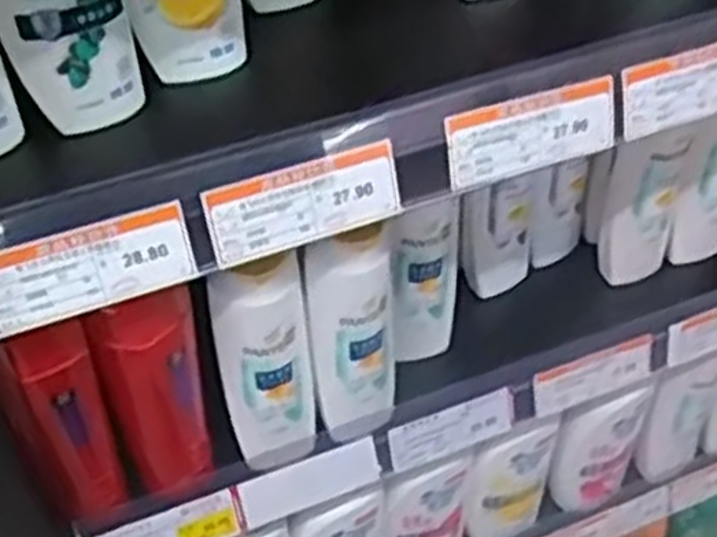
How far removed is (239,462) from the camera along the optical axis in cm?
65.5

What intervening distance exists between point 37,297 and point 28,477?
13.9cm

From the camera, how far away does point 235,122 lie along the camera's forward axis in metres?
0.554

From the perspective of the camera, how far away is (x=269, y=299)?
1.809 ft

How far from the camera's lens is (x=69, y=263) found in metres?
0.457

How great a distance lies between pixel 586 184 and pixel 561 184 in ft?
0.074

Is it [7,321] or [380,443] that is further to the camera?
[380,443]

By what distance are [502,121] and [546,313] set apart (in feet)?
0.976

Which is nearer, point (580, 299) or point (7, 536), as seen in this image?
point (7, 536)

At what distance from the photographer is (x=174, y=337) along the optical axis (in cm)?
55.6

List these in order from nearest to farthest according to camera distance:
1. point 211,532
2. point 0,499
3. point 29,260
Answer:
point 29,260 → point 0,499 → point 211,532

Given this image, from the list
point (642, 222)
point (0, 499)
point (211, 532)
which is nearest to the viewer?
point (0, 499)

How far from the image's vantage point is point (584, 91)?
52.7cm

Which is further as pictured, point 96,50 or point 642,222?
point 642,222

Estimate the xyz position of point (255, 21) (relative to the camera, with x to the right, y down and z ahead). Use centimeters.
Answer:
(-5.6, -13.4, 56.0)

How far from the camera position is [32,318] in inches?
18.00

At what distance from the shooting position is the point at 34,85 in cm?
48.3

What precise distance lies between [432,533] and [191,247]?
1.570ft

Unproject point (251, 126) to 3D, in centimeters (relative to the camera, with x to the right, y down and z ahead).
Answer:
(-5.8, -7.7, 56.0)

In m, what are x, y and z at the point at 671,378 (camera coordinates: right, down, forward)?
(0.255, 0.090, 0.833)

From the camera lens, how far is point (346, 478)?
2.267 feet

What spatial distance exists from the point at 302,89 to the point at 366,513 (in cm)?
34.7

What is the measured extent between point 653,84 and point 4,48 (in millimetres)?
323
